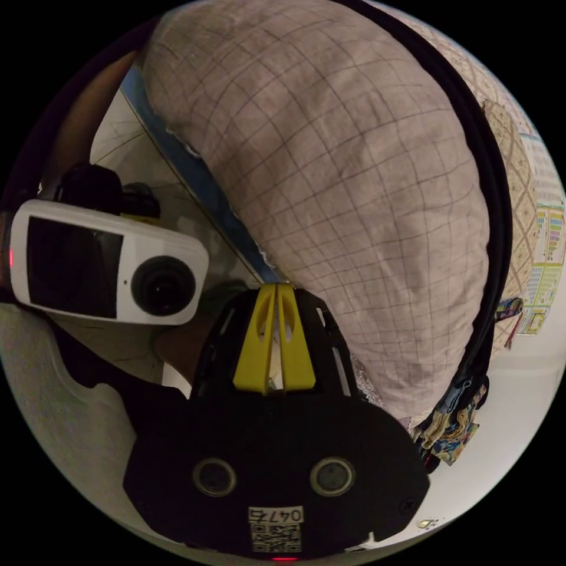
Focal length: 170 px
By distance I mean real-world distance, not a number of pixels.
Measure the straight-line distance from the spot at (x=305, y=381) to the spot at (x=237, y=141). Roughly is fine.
20 cm
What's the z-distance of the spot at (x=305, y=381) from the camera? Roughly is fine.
6 cm
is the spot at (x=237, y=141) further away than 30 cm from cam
no
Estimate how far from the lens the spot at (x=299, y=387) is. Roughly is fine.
6 cm
